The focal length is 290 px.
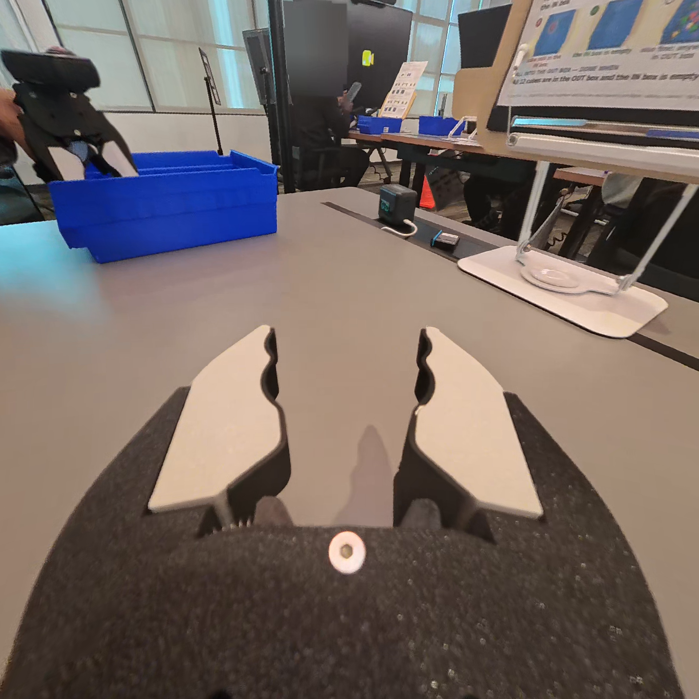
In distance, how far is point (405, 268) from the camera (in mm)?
432

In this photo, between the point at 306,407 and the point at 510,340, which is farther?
the point at 510,340

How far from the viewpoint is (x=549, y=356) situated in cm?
28.7

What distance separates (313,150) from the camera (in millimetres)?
2216

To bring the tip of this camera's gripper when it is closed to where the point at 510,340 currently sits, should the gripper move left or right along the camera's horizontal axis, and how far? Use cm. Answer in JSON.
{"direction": "right", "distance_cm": 16.7}

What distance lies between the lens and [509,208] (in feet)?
7.040

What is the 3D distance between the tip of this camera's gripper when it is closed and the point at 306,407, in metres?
0.106

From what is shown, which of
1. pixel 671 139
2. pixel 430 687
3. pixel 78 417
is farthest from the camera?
pixel 671 139

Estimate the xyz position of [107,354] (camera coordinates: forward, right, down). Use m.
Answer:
(0.266, -0.219, 0.004)

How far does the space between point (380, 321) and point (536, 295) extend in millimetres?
215

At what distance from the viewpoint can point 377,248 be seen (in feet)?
1.588

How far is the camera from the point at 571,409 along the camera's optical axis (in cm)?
23.6

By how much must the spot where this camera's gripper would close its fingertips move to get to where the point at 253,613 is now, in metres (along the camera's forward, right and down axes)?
(-0.101, -0.014, 0.047)

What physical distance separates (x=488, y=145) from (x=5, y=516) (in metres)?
0.564

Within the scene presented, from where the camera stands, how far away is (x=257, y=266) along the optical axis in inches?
16.39

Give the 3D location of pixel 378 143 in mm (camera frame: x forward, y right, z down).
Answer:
(2301, 230, -1618)

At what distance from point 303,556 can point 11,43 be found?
16.354ft

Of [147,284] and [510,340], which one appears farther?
[147,284]

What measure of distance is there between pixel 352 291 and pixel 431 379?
0.953 ft

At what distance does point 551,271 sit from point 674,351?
0.170m

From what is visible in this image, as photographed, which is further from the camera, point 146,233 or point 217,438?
point 146,233

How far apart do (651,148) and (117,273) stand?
594mm

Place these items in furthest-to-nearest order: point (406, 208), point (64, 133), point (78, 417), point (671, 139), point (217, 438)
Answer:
point (406, 208)
point (64, 133)
point (671, 139)
point (78, 417)
point (217, 438)

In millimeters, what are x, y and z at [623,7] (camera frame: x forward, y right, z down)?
(261, 245, -305)

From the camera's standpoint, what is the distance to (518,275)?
419mm

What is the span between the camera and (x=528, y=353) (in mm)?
289

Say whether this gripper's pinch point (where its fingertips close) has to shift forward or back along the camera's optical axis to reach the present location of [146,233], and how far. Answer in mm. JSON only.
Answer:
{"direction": "forward", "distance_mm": 264}
